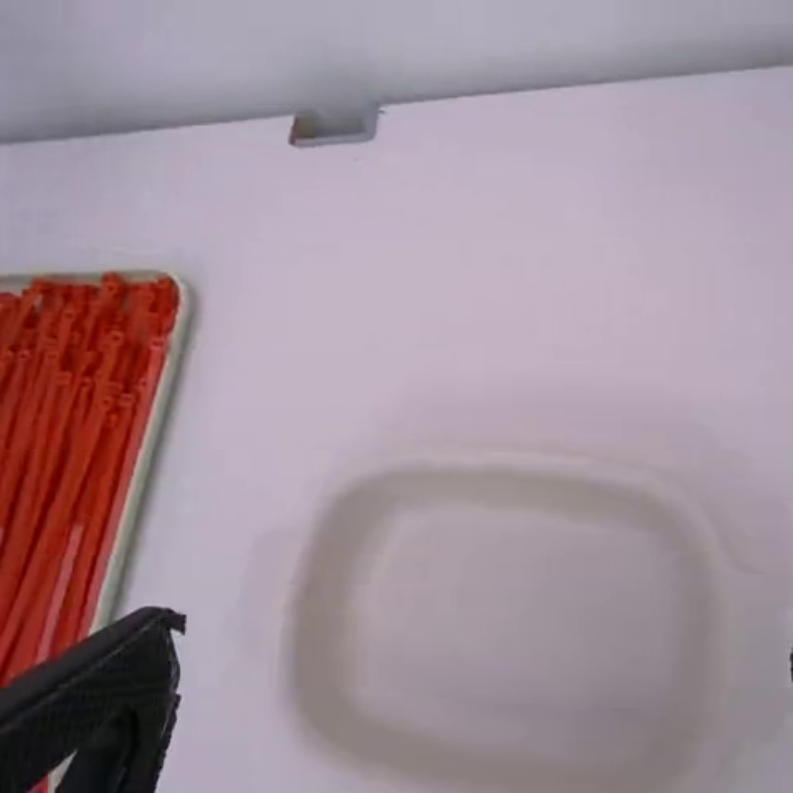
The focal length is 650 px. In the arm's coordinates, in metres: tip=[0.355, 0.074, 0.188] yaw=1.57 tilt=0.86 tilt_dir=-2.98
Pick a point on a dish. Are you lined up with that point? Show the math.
Dish: at (517, 612)
Where the gripper would land if it went straight down: (585, 660)
Error right in the picture ≈ -0.030 m
Error up in the picture ≈ 0.022 m
Picture right, in the arm's axes = (cos(yaw), sin(yaw)) = (cos(1.57), sin(1.57)) = (0.001, 1.000)
Picture up, in the arm's axes = (-sin(yaw), cos(yaw)) = (-1.000, 0.001)
Move = error right × picture right + error up × picture up = -0.030 × (0.001, 1.000) + 0.022 × (-1.000, 0.001) = (-0.022, -0.030) m
Target = tip + move = (0.355, 0.074) + (-0.022, -0.030) = (0.333, 0.044) m
Length of the move = √((-0.022)² + (-0.030)²) = 0.037 m
Lined up (within 0.02 m)? 0.037 ≥ 0.02, so no
